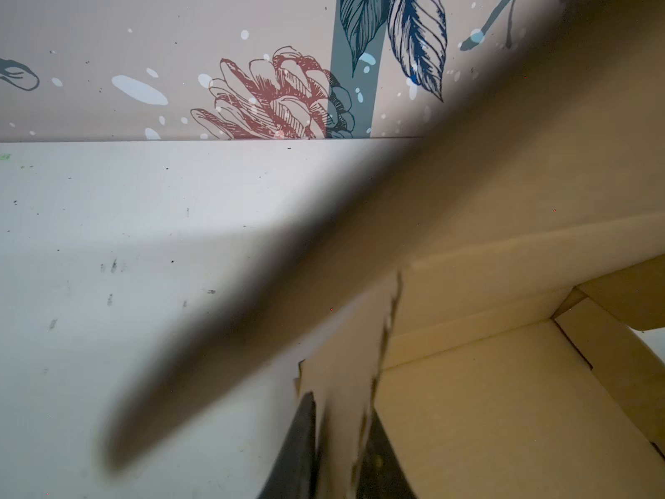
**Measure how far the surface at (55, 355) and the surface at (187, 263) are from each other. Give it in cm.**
11.5 centimeters

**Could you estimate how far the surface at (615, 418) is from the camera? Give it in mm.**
235 millimeters

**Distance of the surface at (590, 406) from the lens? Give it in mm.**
240 millimeters

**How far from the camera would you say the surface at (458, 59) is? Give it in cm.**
48.7 centimeters

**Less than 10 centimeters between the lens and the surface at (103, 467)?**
no

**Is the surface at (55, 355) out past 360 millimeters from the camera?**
no

